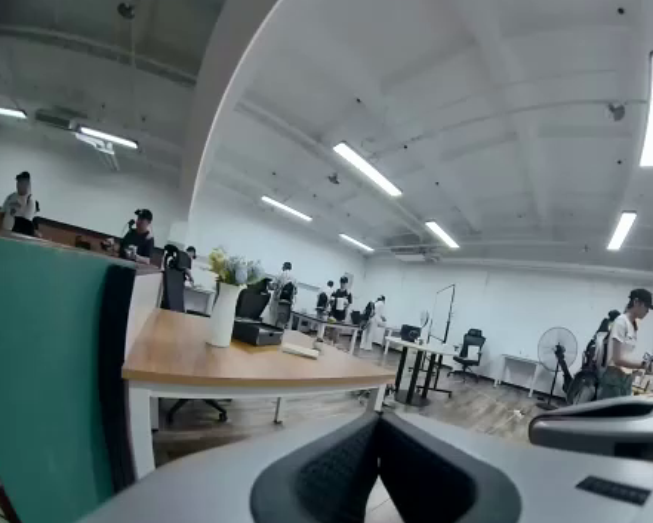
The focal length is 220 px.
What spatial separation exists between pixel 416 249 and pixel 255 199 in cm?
443.8

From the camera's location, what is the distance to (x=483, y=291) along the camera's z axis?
4518 mm

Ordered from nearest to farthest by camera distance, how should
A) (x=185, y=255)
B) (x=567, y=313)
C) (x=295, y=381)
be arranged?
(x=295, y=381) → (x=185, y=255) → (x=567, y=313)

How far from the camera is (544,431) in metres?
0.066

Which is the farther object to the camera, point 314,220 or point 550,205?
point 314,220

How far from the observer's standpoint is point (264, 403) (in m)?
1.823

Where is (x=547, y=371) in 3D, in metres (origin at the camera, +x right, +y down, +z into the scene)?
(4.232, 1.998, 2.666)

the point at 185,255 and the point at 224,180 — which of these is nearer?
the point at 185,255

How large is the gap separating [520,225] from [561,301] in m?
1.991

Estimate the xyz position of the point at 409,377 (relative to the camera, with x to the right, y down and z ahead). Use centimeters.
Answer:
(139.8, 199.9, 334.1)

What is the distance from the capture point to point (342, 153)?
9.150 ft

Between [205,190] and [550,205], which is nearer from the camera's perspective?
[550,205]

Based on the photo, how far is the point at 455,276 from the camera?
5208 mm

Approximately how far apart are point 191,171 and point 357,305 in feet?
16.469

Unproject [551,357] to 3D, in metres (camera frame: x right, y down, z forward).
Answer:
(3.859, 1.540, 2.407)

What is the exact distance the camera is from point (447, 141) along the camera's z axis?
2.992m

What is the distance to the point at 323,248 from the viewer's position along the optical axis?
654.3cm

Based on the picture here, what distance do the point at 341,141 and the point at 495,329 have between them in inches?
190.23

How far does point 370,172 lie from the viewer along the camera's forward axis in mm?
3006

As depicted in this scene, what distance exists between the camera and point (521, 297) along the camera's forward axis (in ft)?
12.405

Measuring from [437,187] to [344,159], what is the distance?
187.7 centimetres

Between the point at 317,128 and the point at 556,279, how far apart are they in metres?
5.628

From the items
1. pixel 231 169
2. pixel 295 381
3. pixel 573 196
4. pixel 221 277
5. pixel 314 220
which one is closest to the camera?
pixel 295 381
